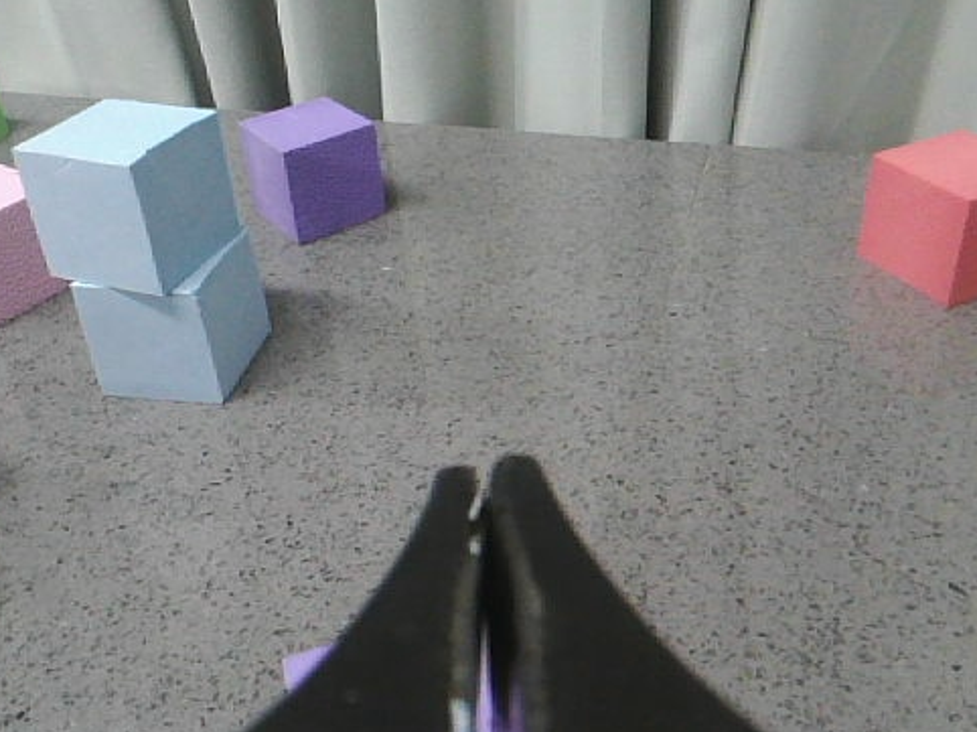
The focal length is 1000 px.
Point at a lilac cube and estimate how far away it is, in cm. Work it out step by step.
Position in the image: (311, 151)
Edges: (297, 104), (334, 233)
Size in pixels = sqrt((334 - 297)^2 + (233 - 104)^2) = 134 px
Real size ≈ 8.1 cm
Distance from the camera = focal length * real size / size in pixels = 1000 * 8.1 / 134 = 60.4 cm
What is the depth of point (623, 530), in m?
0.377
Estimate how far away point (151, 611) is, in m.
0.358
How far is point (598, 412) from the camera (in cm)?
43.7
